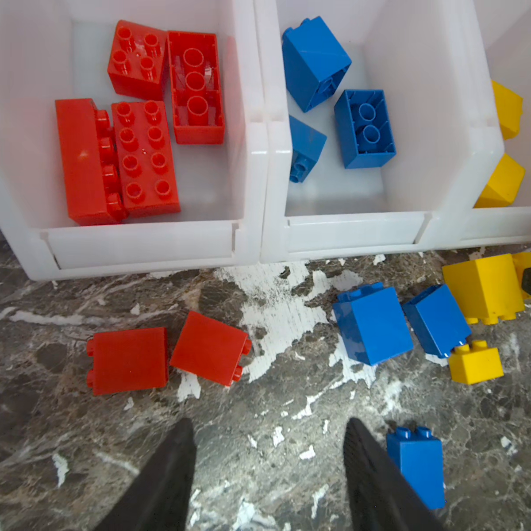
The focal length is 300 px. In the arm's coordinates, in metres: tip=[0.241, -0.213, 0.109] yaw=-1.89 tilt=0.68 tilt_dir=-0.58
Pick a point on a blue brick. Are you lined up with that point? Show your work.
Blue brick: at (365, 137)
Spot straight below the gripper: (234, 383)
Error right in the image ≈ 0.094 m
Error up in the image ≈ 0.161 m
Image right, in the arm's axes = (cos(yaw), sin(yaw)) = (cos(-1.89), sin(-1.89)) = (-0.314, -0.949)
Image up, in the arm's axes = (-sin(yaw), cos(yaw)) = (0.949, -0.314)
Move = error right × image right + error up × image up = 0.094 × (-0.314, -0.949) + 0.161 × (0.949, -0.314) = (0.123, -0.140) m
Goal = tip + move = (0.241, -0.213) + (0.123, -0.140) = (0.364, -0.353) m
Distance to move = √(0.123² + (-0.140)²) = 0.186 m
Lined up (within 0.02 m)? 0.186 ≥ 0.02, so no
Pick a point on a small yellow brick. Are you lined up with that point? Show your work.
Small yellow brick: at (475, 362)
Spot straight below the gripper: (234, 383)
Error right in the image ≈ 0.171 m
Error up in the image ≈ 0.007 m
Image right, in the arm's axes = (cos(yaw), sin(yaw)) = (cos(-1.89), sin(-1.89)) = (-0.314, -0.949)
Image up, in the arm's axes = (-sin(yaw), cos(yaw)) = (0.949, -0.314)
Move = error right × image right + error up × image up = 0.171 × (-0.314, -0.949) + 0.007 × (0.949, -0.314) = (-0.047, -0.164) m
Goal = tip + move = (0.241, -0.213) + (-0.047, -0.164) = (0.194, -0.377) m
Distance to move = √((-0.047)² + (-0.164)²) = 0.171 m
Lined up (within 0.02 m)? 0.171 ≥ 0.02, so no
